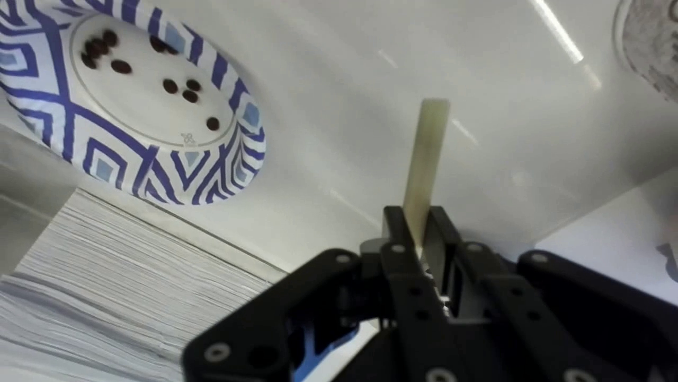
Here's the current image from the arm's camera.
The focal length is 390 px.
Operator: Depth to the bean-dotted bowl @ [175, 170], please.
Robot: 28.3 cm
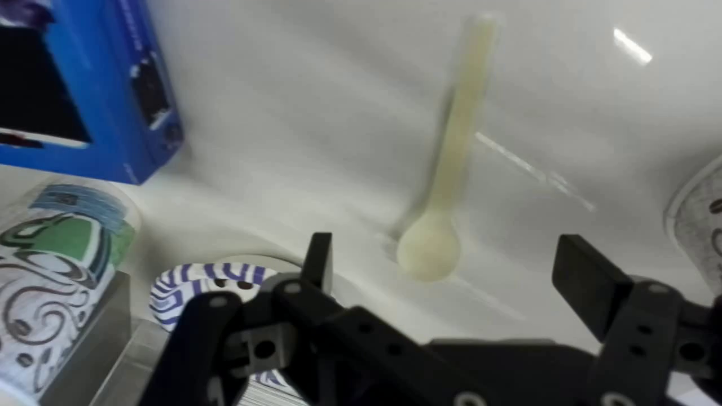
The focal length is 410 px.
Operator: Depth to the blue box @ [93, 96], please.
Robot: 15.5 cm
